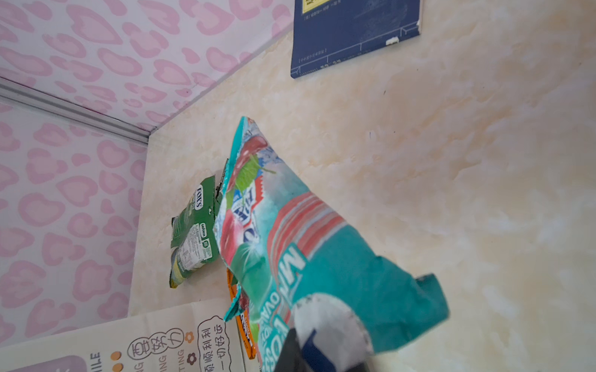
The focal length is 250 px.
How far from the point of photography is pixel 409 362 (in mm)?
213

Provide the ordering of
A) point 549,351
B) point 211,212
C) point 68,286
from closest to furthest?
point 549,351 < point 211,212 < point 68,286

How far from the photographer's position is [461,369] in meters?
0.19

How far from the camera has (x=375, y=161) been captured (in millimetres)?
276

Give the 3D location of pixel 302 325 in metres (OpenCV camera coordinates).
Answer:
(0.002, 0.040, 0.074)

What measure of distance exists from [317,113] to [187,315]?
302 millimetres

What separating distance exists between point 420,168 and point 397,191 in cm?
3.0

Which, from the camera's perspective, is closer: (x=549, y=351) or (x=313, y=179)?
(x=549, y=351)

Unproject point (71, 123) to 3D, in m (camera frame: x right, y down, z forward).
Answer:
(-0.566, -0.146, 0.690)

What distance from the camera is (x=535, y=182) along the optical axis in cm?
18.3

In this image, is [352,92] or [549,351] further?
[352,92]

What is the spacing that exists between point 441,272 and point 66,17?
0.66 m

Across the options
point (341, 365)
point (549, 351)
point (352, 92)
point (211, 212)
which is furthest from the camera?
point (211, 212)

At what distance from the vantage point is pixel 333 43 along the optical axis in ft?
1.12

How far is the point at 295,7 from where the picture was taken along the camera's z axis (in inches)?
15.53

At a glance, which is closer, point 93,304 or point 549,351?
point 549,351

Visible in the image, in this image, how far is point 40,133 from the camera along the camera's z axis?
0.64m

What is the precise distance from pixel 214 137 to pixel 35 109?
46.6cm

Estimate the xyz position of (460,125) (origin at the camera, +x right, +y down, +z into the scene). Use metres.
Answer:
(0.153, -0.053, 0.227)

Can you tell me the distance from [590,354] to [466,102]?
0.654ft

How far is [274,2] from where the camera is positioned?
0.42 meters

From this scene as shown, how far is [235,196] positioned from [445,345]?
0.688 ft

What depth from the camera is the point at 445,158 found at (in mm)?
229
